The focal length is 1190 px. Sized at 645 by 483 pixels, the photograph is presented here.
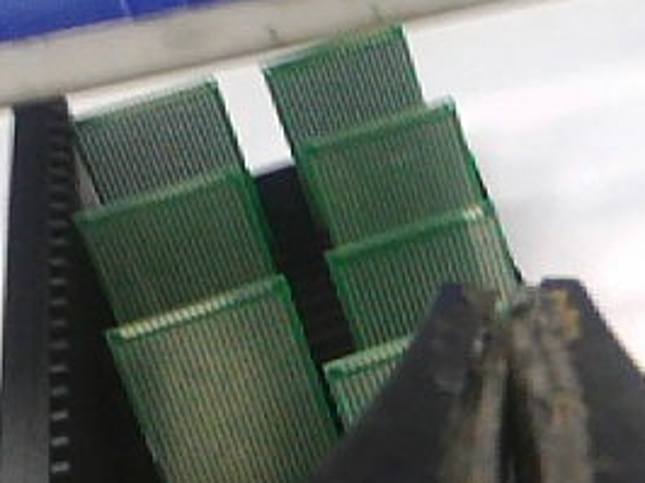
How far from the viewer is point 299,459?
426 millimetres

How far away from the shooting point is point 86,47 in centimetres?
61.6

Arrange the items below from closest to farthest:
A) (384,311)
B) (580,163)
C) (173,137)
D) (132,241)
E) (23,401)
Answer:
(23,401) → (384,311) → (132,241) → (173,137) → (580,163)

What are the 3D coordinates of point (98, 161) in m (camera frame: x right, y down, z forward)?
(-0.087, -0.032, 0.489)

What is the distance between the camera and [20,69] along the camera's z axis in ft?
2.034

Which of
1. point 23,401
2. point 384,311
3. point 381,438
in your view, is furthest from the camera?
point 384,311

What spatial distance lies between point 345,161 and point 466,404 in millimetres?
349

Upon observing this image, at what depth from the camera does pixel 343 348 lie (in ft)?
1.520

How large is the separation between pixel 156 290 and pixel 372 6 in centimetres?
23.9

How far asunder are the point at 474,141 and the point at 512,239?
66mm

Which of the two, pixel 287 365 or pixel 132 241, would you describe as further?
pixel 132 241

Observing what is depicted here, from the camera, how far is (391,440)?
0.091 meters

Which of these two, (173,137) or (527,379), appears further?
(173,137)

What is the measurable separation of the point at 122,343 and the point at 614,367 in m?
0.320

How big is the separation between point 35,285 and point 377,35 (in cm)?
15.9

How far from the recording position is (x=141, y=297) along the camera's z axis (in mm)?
458

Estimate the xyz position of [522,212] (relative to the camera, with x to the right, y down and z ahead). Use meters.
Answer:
(0.090, -0.012, 0.536)

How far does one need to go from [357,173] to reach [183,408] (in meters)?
0.102

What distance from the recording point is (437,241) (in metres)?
0.403

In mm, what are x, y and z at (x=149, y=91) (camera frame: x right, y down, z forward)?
(-89, -78, 630)

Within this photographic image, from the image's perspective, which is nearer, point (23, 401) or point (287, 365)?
point (23, 401)

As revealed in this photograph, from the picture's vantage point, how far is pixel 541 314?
0.366 ft

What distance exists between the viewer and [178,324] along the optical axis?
406 millimetres
